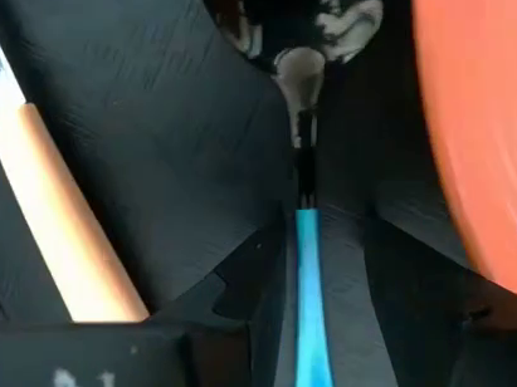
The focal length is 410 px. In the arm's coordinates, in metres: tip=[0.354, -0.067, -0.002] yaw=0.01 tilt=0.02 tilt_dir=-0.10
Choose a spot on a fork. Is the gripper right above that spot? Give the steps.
Fork: pixel (59, 215)
Spot straight below the gripper: (325, 239)
Offset right in the image ≈ -0.064 m
Offset up in the image ≈ 0.013 m
Image right, in the arm's axes = (cos(yaw), sin(yaw)) = (cos(0.01), sin(0.01)) = (1.000, 0.010)
Image up, in the arm's axes = (-sin(yaw), cos(yaw)) = (-0.010, 1.000)
Move = offset right * image right + offset up * image up = -0.064 * (1.000, 0.010) + 0.013 * (-0.010, 1.000) = (-0.064, 0.012) m
New position = tip + move = (0.354, -0.067) + (-0.064, 0.012) = (0.290, -0.055) m
Distance to move = sqrt((-0.064)^2 + 0.012^2) = 0.065 m
Lined up (within 0.02 m)? 0.065 >= 0.02, so no
